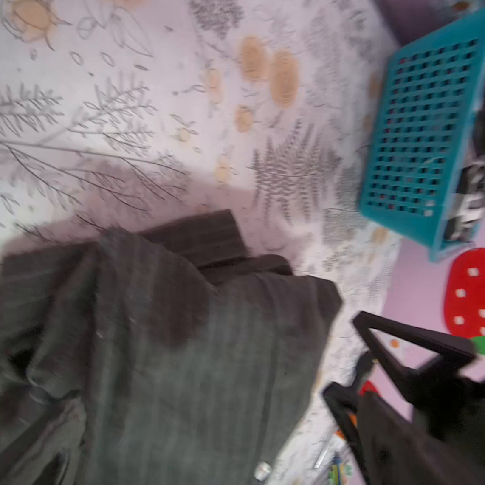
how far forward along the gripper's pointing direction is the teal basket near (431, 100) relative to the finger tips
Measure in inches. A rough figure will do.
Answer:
11 inches.
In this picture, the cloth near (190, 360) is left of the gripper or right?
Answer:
Left.
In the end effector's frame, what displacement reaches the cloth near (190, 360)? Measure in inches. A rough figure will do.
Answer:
1 inch left, 1 inch down, 2 inches forward.
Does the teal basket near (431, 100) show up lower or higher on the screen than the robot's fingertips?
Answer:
In the 2D image, the teal basket near (431, 100) appears higher than the robot's fingertips.
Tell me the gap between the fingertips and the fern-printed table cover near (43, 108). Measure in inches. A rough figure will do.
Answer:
6 inches.
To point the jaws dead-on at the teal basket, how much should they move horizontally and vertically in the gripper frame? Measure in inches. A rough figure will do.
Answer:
9 inches right, 3 inches up.
